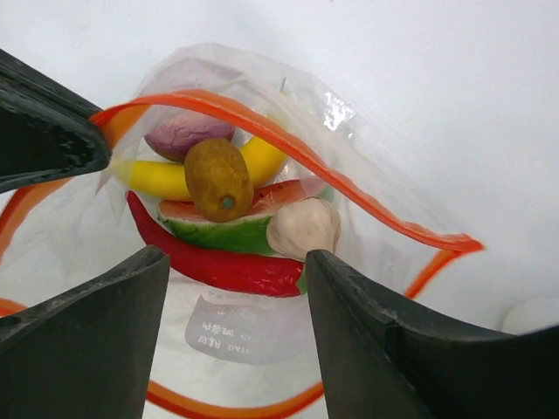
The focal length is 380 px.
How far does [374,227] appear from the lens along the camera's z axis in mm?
321

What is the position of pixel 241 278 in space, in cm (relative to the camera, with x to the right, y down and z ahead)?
(-2.6, 4.7, 25.3)

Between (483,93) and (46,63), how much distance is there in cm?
41.2

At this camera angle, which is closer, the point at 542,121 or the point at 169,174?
the point at 169,174

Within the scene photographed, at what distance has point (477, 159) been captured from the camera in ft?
1.063

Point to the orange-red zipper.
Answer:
[293,148]

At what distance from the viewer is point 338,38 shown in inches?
13.61

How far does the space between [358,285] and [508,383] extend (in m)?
0.057

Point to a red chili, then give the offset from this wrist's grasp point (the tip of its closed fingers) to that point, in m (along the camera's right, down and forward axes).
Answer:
(224, 265), offset (-0.021, 0.021, 0.109)

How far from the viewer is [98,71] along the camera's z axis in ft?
1.166

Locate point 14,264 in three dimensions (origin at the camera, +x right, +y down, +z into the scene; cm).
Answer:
(-24.7, 5.1, 32.7)

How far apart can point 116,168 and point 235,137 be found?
10.7cm

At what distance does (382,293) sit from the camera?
98 millimetres

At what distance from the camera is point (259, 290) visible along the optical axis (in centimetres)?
25.2

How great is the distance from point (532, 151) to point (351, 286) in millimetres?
295

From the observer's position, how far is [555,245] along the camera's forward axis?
311 millimetres

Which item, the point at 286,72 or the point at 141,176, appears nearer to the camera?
the point at 141,176

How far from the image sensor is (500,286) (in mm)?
309

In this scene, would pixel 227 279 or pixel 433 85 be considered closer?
pixel 227 279
